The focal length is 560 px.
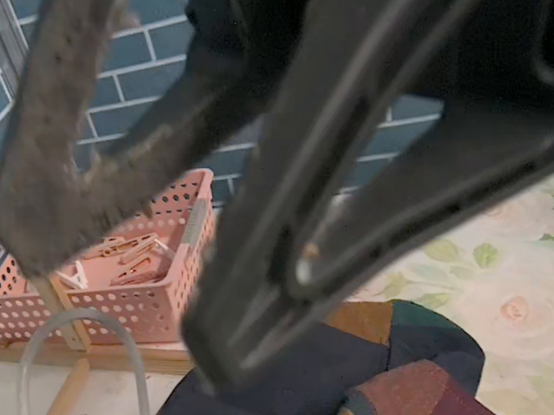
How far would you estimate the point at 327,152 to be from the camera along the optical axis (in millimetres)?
79

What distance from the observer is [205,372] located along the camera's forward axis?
7.8 centimetres

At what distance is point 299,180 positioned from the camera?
76mm

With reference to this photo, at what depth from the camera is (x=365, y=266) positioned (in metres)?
0.10

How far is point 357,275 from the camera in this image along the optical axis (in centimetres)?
9.4

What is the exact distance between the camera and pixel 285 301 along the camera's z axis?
0.08 meters

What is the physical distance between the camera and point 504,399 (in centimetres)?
47.1

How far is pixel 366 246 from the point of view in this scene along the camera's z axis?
9.2cm

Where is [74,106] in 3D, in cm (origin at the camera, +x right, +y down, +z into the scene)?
(-3.6, -1.6, 9.9)

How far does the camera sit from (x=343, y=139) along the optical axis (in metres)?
0.08
